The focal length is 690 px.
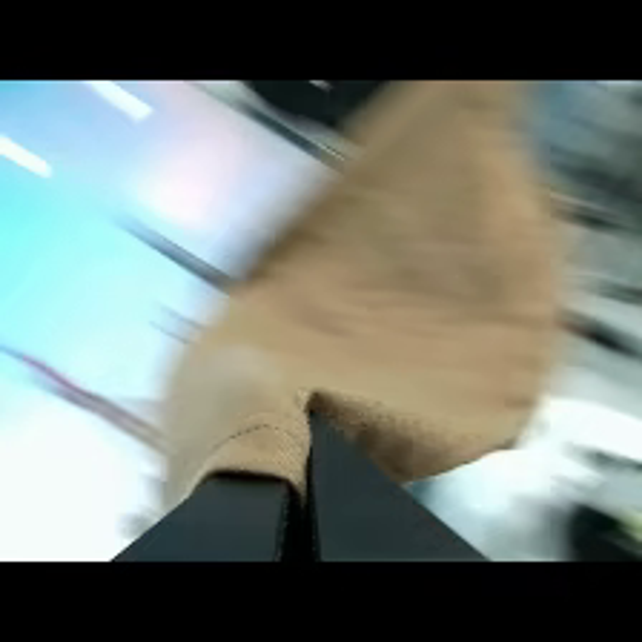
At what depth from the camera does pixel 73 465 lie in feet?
2.354

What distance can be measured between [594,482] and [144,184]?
748 millimetres

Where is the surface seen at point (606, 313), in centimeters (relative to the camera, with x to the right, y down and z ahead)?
(51.2, -3.0, 114.7)

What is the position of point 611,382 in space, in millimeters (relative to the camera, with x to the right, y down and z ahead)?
(471, 77, 1037)

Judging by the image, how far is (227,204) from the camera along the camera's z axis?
1.056 meters

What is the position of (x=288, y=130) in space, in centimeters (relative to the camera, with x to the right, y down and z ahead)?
(-2.0, -36.6, 125.1)

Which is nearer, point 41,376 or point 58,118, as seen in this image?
point 41,376

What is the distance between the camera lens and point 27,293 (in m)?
0.834

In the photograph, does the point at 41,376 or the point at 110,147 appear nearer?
the point at 41,376

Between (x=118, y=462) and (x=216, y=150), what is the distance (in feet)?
1.982

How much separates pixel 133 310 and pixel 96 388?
12.5 centimetres

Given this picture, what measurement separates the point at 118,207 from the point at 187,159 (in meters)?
0.180

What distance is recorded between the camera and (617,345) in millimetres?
1102

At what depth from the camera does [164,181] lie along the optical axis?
3.455 ft

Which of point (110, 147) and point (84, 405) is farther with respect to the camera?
point (110, 147)

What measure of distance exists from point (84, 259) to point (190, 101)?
45.9cm

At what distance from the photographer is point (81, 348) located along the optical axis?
0.809 m

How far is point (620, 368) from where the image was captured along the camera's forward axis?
106.5 centimetres

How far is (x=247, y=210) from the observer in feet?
3.462

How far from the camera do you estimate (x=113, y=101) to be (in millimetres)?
1155

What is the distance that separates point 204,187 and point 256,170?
108 mm
